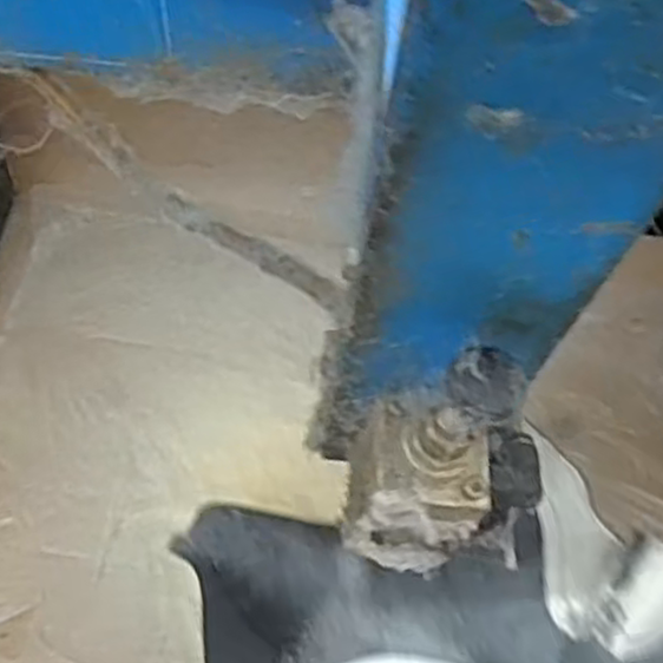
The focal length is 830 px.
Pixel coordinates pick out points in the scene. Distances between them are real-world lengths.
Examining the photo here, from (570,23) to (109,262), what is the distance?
61.3cm

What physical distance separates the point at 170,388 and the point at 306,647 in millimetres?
304

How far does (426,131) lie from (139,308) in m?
0.56

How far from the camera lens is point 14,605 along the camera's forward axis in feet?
1.94

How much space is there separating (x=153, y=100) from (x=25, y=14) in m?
0.08

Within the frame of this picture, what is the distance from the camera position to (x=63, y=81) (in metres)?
0.43

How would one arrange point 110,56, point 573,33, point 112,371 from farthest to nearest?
point 112,371
point 110,56
point 573,33

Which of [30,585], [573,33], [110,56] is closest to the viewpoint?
[573,33]

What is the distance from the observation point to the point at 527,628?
39.5 centimetres

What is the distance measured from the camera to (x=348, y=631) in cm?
40.4

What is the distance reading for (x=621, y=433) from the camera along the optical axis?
68.5cm

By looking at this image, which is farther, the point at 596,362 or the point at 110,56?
the point at 596,362

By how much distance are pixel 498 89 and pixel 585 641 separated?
1.020 ft

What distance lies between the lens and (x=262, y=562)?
426 mm

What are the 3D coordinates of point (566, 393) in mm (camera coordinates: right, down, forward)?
(191, 48, 686)

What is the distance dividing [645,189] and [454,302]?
63mm

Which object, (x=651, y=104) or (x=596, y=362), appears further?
(x=596, y=362)

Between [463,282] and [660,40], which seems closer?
[660,40]

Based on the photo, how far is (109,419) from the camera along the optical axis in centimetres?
65.2

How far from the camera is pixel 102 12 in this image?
38.4 centimetres

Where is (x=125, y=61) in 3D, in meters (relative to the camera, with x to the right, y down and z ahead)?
(-0.106, -0.139, 0.413)

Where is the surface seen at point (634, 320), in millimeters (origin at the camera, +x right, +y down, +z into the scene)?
(250, -11, 695)

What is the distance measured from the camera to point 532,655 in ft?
1.27
